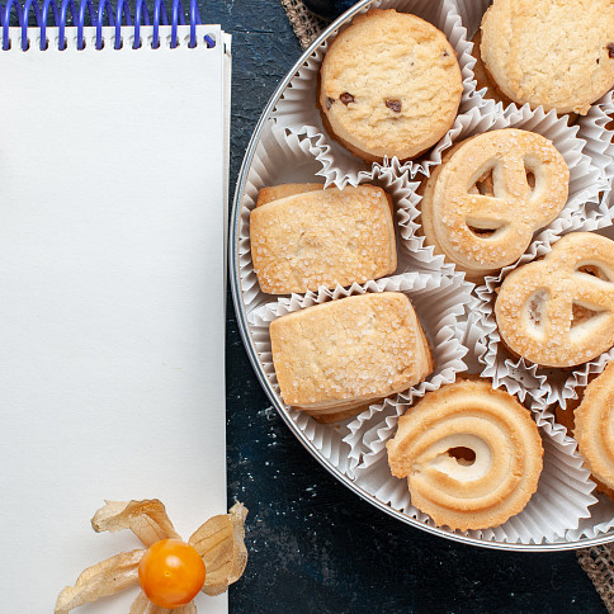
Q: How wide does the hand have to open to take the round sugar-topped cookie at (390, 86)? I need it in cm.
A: 5.0
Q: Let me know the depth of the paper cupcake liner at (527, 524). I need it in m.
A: 0.320
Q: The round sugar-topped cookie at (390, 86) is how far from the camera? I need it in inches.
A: 11.9
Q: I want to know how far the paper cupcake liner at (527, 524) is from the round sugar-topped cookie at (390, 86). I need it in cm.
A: 15.7
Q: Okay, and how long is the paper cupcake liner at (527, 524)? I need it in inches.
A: 3.2
